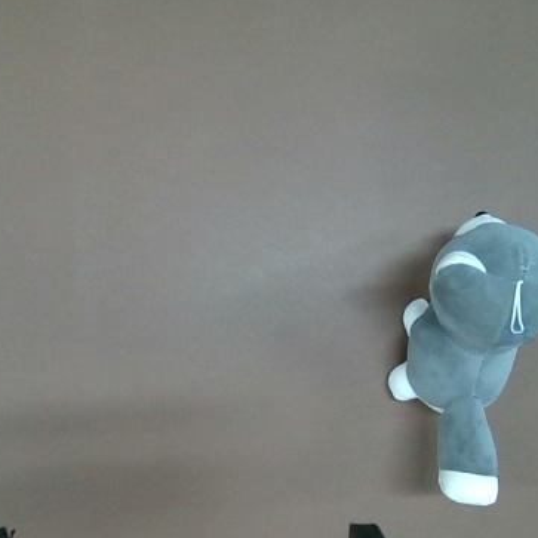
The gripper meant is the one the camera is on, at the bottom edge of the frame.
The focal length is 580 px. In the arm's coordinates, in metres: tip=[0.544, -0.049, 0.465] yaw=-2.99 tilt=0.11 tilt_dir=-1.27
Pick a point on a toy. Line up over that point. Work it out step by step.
Toy: at (500, 283)
Where the gripper would land: (212, 379)
Error right in the picture ≈ 0.250 m
Error up in the picture ≈ 0.093 m
Picture right, in the arm's axes = (cos(yaw), sin(yaw)) = (cos(-2.99), sin(-2.99)) = (-0.989, -0.151)
Picture up, in the arm's axes = (-sin(yaw), cos(yaw)) = (0.151, -0.989)
Move = error right * picture right + error up * picture up = 0.250 * (-0.989, -0.151) + 0.093 * (0.151, -0.989) = (-0.233, -0.130) m
Goal = tip + move = (0.544, -0.049) + (-0.233, -0.130) = (0.311, -0.179) m
Distance to move = sqrt((-0.233)^2 + (-0.130)^2) = 0.267 m
Lined up to begin with (within 0.02 m)? 0.267 >= 0.02, so no
